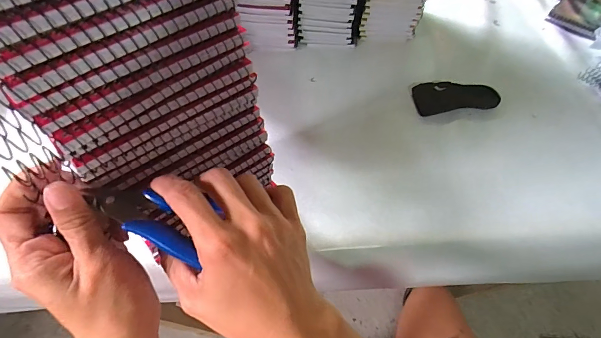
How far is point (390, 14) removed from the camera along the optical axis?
54.0 centimetres

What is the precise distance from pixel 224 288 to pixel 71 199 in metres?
0.100

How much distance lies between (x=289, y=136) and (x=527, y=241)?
307mm

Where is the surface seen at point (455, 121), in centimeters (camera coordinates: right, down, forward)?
(21.1, -6.5, 47.1)

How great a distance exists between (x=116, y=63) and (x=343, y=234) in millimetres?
273

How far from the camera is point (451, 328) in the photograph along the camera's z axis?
48.8cm

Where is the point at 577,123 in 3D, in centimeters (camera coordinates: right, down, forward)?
(38.2, -6.3, 47.8)

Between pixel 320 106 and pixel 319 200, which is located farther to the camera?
pixel 320 106

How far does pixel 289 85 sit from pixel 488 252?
0.339 m

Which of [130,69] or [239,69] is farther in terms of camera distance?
[239,69]

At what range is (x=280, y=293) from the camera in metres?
0.199

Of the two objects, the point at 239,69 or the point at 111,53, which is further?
the point at 239,69

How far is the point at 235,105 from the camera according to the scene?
253 mm

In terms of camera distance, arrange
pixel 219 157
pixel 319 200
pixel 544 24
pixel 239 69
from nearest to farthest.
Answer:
pixel 239 69 → pixel 219 157 → pixel 319 200 → pixel 544 24

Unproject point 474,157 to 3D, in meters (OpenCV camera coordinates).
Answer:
(0.219, -0.014, 0.436)

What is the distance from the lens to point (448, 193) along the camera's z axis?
41.0cm

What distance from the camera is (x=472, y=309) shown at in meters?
1.091

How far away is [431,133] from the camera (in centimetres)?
45.7

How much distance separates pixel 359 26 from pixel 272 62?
15.3 centimetres

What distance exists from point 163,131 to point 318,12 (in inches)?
15.48

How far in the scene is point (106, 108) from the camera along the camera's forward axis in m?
0.188

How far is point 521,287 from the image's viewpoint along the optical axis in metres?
1.092

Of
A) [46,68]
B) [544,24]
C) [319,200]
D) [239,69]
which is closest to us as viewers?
[46,68]
